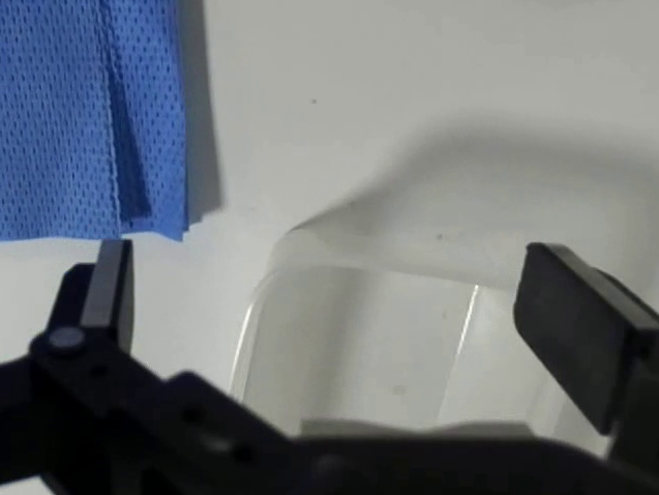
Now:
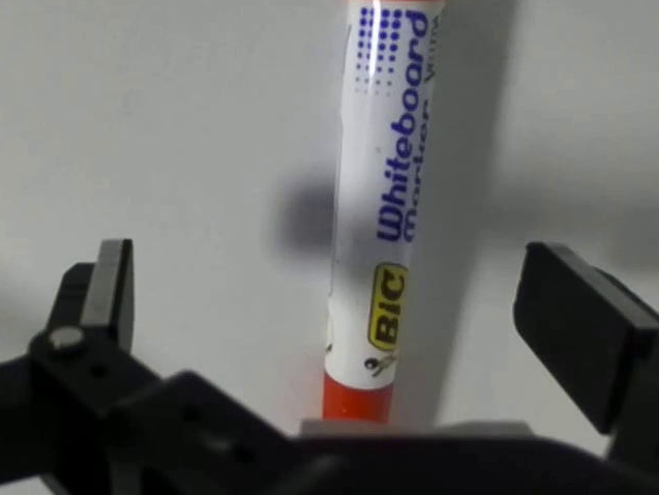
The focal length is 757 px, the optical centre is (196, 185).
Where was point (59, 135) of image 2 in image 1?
[563, 1]
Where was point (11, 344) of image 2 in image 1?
[549, 172]
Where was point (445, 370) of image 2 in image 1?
out of view
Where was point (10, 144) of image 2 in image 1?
[528, 21]
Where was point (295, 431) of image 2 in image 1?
out of view
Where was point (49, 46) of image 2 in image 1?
out of view
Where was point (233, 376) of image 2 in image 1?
out of view
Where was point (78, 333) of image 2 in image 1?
on the gripper
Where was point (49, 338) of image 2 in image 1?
on the gripper
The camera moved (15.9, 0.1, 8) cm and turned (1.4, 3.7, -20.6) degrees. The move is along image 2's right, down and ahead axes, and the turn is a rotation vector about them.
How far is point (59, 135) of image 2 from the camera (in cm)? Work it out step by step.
In image 1: (563, 1)
Lens distortion: small
Corrected for the turn = (563, 1) rotated by (-1.4, -3.7, 20.6) degrees = (540, 153)
Shift in x = 540 − 59 = 481 px
Pixels from centre = 540 − 196 = 344 px
Depth = (focal length × move right − pixels from centre × move ahead) ÷ shift = (757 × 15.9 − 344 × 8) ÷ 481 = (12036.3 − 2752) ÷ 481 = 9284.3 ÷ 481 = 19.3 cm
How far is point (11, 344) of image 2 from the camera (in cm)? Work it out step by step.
In image 1: (549, 172)
Lens distortion: small
Corrected for the turn = (549, 172) rotated by (-1.4, -3.7, 20.6) degrees = (472, 304)
Shift in x = 472 − 11 = 461 px
Pixels from centre = 472 − 196 = 276 px
Depth = (focal length × move right − pixels from centre × move ahead) ÷ shift = (757 × 15.9 − 276 × 8) ÷ 461 = (12036.3 − 2208) ÷ 461 = 9828.3 ÷ 461 = 21.3 cm
